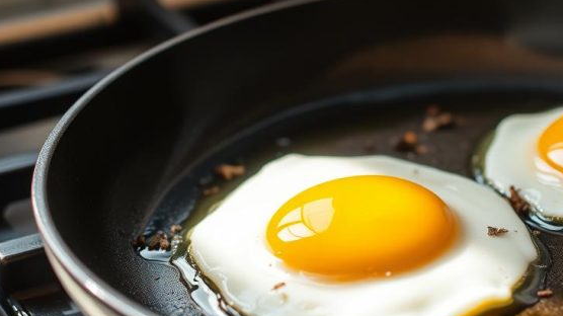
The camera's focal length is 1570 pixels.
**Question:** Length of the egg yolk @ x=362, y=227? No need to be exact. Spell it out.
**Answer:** Fifty-seven millimetres.

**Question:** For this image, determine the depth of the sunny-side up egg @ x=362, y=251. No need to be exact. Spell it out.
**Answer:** Four hundred sixty-eight millimetres.

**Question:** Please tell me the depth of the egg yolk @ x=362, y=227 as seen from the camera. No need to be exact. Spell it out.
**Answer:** Four hundred seventy-three millimetres.

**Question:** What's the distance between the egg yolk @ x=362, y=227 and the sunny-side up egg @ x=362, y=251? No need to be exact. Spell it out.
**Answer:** Nine millimetres.

